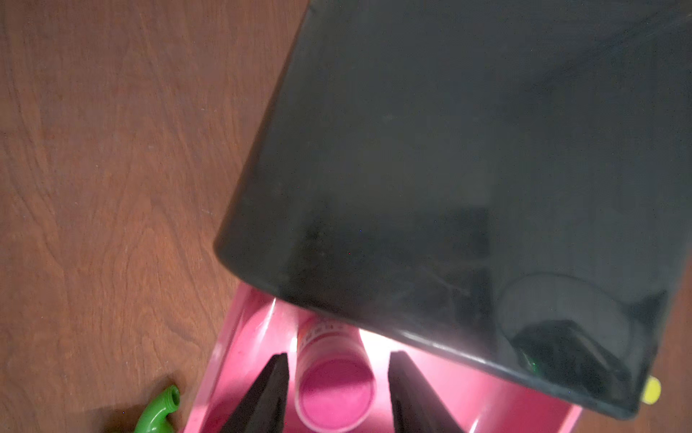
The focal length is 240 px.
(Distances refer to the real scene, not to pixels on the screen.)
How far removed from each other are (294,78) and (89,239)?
25.7 cm

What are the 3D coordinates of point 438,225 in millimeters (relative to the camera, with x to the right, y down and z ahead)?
(33, 2, 83)

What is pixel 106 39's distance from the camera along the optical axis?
0.710 ft

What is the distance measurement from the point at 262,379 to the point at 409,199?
71 mm

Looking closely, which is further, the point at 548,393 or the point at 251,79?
the point at 251,79

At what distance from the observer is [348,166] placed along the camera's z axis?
0.08 meters

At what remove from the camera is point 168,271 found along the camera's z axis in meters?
0.23

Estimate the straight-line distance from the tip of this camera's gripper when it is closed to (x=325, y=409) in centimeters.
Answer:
2.2

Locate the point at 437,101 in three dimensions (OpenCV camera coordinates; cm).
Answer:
(3.3, -3.9, 8.5)

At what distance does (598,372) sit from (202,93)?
12.46 inches

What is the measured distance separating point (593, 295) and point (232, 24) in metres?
0.32

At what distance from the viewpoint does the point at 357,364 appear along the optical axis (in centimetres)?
9.9

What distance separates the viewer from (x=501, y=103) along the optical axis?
8.8 cm

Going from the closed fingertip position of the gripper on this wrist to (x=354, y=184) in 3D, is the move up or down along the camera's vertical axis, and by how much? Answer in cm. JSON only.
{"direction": "up", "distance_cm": 6.1}

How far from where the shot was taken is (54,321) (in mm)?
215

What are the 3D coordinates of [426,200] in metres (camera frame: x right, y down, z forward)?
(0.029, -0.006, 0.083)

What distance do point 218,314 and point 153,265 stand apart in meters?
0.07

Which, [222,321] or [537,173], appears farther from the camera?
[222,321]

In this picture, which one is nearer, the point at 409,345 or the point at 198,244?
the point at 409,345

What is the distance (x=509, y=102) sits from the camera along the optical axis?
89 mm

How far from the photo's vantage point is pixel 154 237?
0.23 meters

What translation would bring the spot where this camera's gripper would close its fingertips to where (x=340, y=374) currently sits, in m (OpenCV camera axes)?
(0.000, 0.008, 0.003)

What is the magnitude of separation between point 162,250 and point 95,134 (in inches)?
4.41

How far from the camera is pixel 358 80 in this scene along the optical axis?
8.1 centimetres

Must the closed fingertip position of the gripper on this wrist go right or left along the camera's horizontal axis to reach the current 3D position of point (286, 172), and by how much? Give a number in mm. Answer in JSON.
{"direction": "left", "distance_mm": 18}
